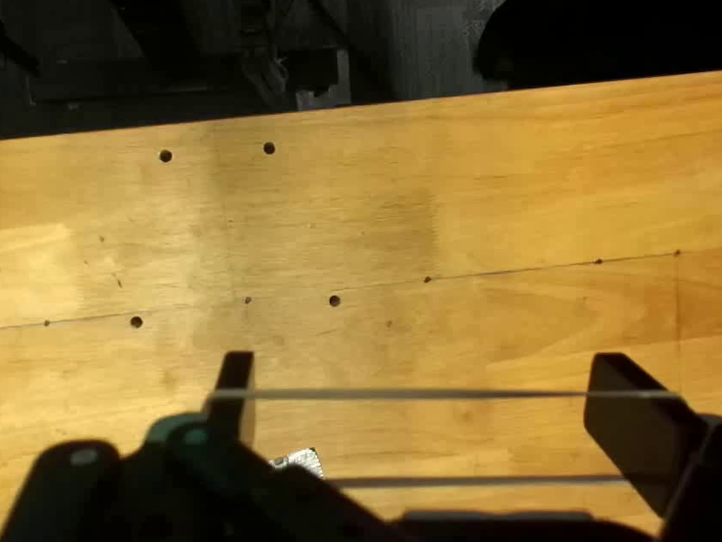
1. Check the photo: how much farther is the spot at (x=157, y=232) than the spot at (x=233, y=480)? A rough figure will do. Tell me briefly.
Depth difference is 38 cm.
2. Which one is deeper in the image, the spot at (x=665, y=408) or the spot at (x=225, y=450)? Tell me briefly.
The spot at (x=665, y=408) is more distant.
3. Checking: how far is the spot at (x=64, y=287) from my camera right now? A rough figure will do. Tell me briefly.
I'd estimate 47 cm.
